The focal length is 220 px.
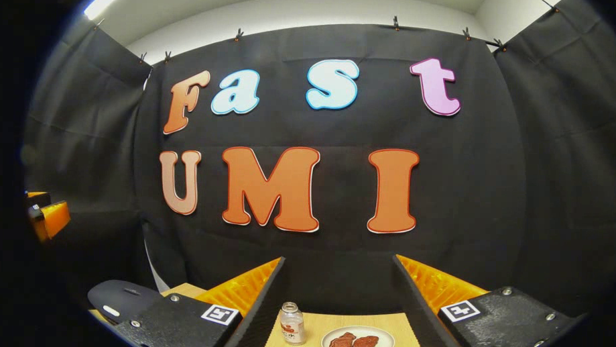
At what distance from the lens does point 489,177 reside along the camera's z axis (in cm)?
58.7

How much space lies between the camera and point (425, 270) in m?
0.100

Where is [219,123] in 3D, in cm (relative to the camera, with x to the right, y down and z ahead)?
(-37.6, -22.8, 82.5)

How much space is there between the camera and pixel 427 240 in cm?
63.7

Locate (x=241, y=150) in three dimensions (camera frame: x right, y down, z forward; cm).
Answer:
(-25.3, -9.8, 78.4)

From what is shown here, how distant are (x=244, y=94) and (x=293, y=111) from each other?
0.798 ft

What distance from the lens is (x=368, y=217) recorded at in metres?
0.685

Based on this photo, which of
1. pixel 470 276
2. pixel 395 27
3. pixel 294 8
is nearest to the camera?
pixel 470 276

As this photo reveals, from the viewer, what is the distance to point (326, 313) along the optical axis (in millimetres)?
696

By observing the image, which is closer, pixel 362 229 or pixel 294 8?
pixel 362 229

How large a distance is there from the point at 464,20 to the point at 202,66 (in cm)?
200.2

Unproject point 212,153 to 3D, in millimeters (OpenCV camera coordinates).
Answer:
(-399, -89, 825)

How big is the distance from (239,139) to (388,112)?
566 millimetres

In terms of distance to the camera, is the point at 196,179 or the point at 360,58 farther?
the point at 196,179

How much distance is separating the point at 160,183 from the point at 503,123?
1.647 m

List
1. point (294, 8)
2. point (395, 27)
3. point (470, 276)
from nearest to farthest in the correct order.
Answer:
1. point (470, 276)
2. point (395, 27)
3. point (294, 8)

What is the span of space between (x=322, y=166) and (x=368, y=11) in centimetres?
113.5

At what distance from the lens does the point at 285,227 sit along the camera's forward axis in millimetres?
740

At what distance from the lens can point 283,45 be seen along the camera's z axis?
2.588 feet

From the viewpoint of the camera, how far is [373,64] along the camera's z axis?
2.301ft

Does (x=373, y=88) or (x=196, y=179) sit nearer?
(x=373, y=88)

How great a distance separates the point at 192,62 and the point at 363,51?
901 millimetres

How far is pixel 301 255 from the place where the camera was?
2.394 feet
